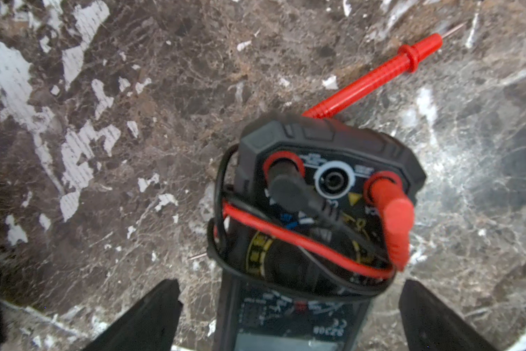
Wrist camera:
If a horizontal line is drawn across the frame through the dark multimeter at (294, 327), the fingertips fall above it.
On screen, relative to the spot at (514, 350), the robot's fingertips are higher.
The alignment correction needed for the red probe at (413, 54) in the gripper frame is 5.3 cm right and 8.0 cm up.
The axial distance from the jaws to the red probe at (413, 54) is 4.6 cm.
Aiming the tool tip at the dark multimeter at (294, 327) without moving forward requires 0.3 cm right and 1.5 cm down.
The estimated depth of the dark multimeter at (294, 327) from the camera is 9.9 cm.
